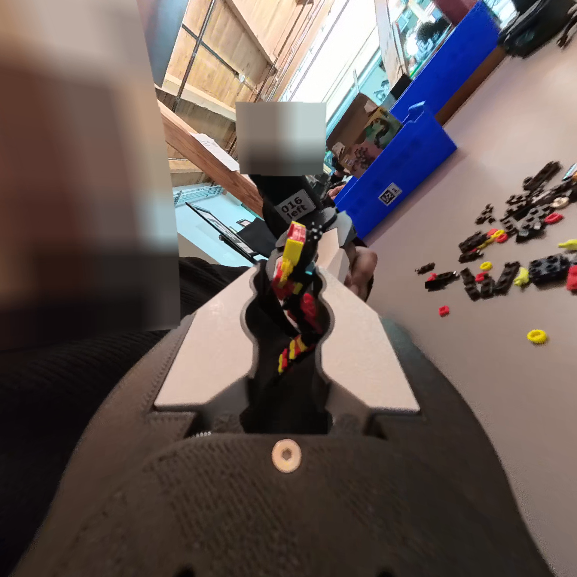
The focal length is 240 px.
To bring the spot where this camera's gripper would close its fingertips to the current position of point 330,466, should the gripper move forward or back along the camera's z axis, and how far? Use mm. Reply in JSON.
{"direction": "back", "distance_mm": 104}

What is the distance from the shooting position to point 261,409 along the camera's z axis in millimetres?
245

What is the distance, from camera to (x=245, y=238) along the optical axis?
4.403ft

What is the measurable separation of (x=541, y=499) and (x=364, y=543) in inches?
4.92

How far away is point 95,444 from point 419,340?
0.233 metres

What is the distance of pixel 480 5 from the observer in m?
0.552

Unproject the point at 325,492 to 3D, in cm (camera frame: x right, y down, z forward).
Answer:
(0.7, 3.8, 4.5)

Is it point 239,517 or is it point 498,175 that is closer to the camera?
point 239,517

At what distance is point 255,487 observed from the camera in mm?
45

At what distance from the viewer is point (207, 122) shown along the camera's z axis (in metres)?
4.312

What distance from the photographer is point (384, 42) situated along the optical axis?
1064mm

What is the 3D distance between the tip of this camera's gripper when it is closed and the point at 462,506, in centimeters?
12.6

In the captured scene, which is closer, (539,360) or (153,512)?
(153,512)

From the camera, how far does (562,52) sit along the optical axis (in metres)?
0.346

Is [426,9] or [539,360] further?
[426,9]

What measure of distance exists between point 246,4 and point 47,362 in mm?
5196

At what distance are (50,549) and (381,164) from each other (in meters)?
0.578

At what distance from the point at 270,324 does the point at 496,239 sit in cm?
33.3

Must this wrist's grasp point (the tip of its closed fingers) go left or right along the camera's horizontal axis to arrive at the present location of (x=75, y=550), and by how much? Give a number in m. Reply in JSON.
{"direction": "left", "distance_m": 0.034}

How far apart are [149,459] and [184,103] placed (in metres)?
4.718

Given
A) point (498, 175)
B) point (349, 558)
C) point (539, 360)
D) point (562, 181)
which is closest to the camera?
point (349, 558)

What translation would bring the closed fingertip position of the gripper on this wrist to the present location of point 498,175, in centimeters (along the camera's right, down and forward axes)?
(24.7, -11.9, 13.2)

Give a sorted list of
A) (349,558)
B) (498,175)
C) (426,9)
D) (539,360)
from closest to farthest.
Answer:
(349,558)
(539,360)
(498,175)
(426,9)

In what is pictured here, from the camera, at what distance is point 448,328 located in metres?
0.203

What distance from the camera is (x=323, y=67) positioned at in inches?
195.83

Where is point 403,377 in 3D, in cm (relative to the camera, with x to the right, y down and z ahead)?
(3.3, 2.6, 7.0)

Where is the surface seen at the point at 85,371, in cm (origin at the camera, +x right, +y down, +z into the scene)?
(-17.8, 7.3, 21.2)
